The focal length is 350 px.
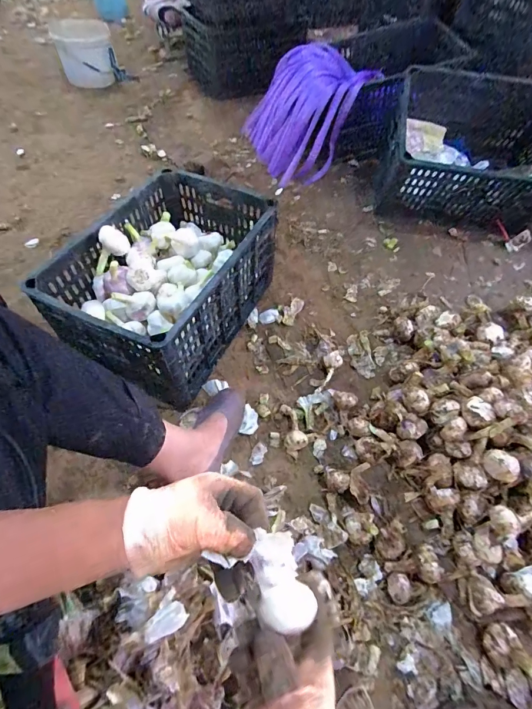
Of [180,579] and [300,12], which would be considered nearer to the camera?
[180,579]

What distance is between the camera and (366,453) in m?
0.657

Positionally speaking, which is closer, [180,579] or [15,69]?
[180,579]

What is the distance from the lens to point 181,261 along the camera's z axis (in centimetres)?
73.6

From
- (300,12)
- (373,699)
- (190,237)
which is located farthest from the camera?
(300,12)

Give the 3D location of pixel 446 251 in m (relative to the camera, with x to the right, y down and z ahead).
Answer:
(0.524, -0.298, 1.025)

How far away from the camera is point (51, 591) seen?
26.1 centimetres

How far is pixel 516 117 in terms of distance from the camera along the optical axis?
3.629 ft

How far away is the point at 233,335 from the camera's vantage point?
83.8cm

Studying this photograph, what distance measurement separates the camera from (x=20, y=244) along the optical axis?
3.298 ft

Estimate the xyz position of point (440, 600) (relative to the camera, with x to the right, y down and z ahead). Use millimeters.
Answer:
(279, 394, 566)

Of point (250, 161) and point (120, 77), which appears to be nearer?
point (250, 161)

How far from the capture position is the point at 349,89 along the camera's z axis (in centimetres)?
103.8

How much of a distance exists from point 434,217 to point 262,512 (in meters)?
1.045

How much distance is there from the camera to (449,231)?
3.504 feet

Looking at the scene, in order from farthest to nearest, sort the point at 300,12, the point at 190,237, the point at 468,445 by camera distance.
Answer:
the point at 300,12 > the point at 190,237 > the point at 468,445

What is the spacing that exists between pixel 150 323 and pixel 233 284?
182mm

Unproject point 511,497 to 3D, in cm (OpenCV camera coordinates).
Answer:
(41.5, 24.2, 59.7)

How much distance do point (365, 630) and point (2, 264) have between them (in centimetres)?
115.7

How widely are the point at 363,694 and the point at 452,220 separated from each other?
3.662 ft

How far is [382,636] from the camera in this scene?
534 millimetres

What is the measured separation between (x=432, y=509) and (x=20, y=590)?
59.3cm

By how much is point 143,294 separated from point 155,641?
55.8 cm
